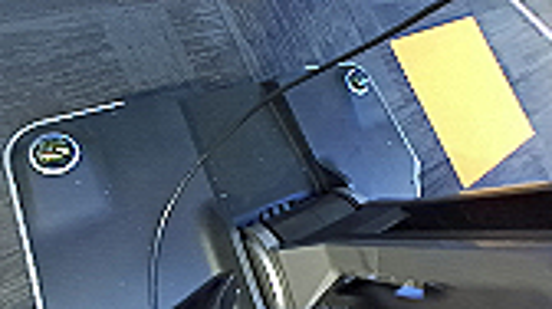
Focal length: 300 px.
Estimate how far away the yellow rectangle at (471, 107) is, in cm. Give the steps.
Actual size: about 65.2 cm
Edges: (432, 31), (499, 159)
Size in the image = sqrt((499 - 432)^2 + (159 - 31)^2) = 144 px
Distance from the camera = focal length * actual size / size in the image = 300 * 65.2 / 144 = 135.8 cm
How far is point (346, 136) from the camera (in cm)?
56.1
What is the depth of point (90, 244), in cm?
36.5
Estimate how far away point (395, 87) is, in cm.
109.6
